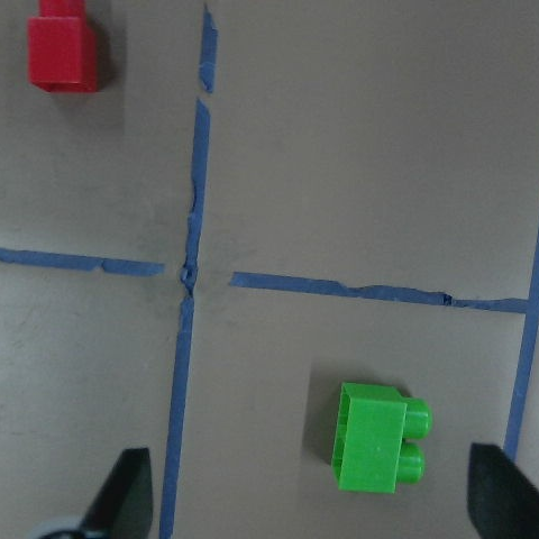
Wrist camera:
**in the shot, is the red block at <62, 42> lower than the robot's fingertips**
No

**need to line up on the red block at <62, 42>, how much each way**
Left 5.2 inches / up 6.8 inches

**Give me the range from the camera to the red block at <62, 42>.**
12.0 inches

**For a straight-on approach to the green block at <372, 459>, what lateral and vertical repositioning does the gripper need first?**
Right 2.2 inches / down 3.4 inches

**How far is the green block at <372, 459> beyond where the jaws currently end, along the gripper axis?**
6.7 inches

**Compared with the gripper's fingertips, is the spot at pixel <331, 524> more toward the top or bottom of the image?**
Bottom

